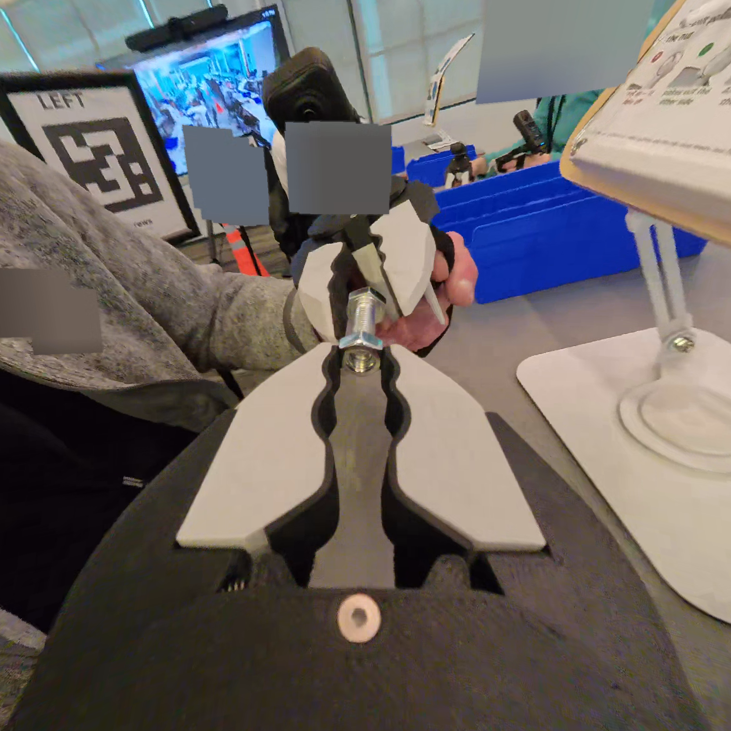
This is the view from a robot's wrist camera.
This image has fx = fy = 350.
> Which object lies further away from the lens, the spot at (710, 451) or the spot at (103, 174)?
the spot at (103, 174)
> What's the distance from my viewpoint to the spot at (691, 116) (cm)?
approximately 19.0 centimetres
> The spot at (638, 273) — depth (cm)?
approximately 42.8 centimetres
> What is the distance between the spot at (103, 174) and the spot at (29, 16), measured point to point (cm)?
approximately 512.0 centimetres
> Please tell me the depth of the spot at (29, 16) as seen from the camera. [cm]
approximately 353.8 centimetres
